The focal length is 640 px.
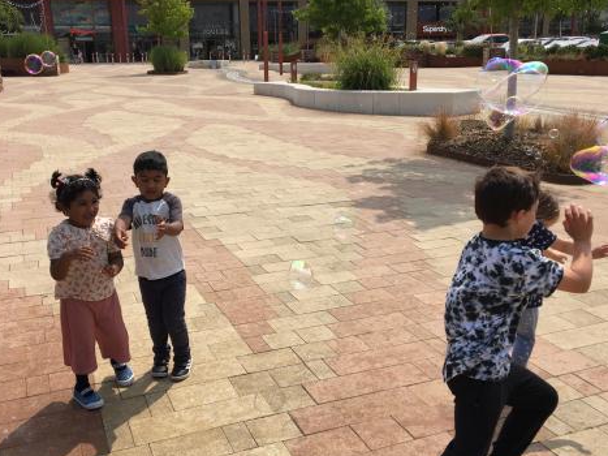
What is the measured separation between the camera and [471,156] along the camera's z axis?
10860 mm

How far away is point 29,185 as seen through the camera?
31.1 ft

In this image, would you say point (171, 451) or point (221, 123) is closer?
point (171, 451)

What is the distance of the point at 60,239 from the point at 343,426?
5.93 ft

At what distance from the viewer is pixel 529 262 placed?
2.29m

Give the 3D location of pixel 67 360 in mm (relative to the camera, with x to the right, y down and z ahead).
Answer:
(-1345, 750, 3614)

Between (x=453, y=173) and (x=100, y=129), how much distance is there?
29.2ft

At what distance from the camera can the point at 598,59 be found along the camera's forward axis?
33.4 meters

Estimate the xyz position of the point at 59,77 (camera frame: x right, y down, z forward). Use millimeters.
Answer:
(-12773, -7843, 33506)

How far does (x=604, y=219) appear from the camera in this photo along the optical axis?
744 centimetres

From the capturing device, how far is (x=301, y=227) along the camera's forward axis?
7.14 meters

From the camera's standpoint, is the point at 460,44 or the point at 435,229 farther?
the point at 460,44

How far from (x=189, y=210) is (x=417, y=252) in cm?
305

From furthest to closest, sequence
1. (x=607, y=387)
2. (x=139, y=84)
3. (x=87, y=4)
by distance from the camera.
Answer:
(x=87, y=4), (x=139, y=84), (x=607, y=387)

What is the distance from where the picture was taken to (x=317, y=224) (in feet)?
23.7

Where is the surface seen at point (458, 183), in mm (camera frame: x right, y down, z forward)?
(2247, -651, 9379)

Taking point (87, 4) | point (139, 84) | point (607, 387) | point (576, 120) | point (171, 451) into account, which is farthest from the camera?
point (87, 4)

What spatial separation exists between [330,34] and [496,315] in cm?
3730

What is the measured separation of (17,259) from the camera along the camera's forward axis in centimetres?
620

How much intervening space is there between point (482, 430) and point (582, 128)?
28.3 feet

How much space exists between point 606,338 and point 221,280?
3.05 meters

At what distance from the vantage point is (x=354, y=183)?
365 inches

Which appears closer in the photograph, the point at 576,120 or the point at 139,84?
the point at 576,120
